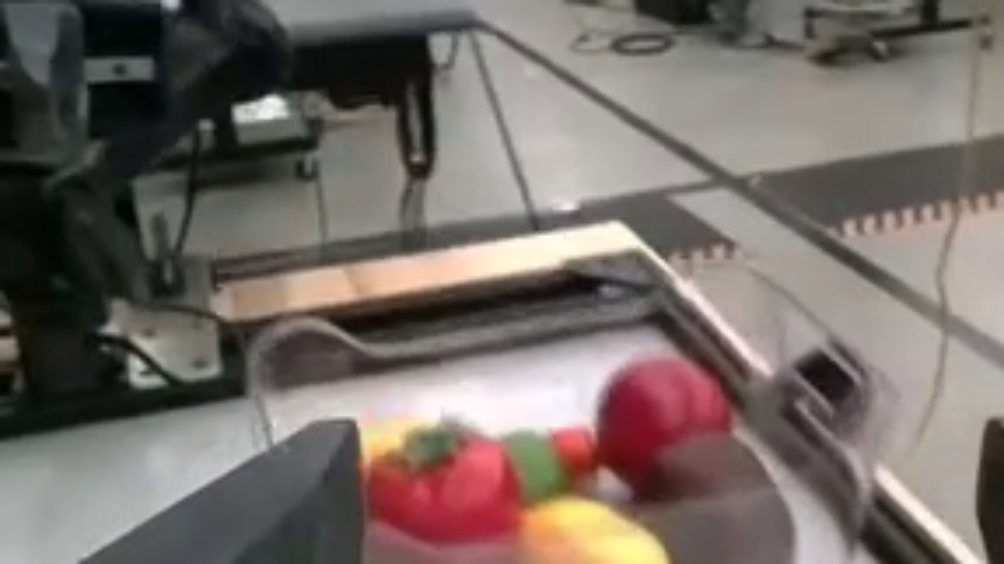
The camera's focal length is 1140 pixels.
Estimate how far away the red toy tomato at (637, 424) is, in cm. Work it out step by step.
Physical span ≈ 6.5 cm
Edges: (599, 451), (709, 375)
Span in pixels = √((709 − 599)² + (451 − 375)²) = 134 px
Depth = focal length × physical span ÷ span in pixels = 1140 × 6.5 ÷ 134 = 55.3 cm
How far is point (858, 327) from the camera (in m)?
2.475
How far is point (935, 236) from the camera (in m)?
2.911
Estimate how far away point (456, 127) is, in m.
3.754
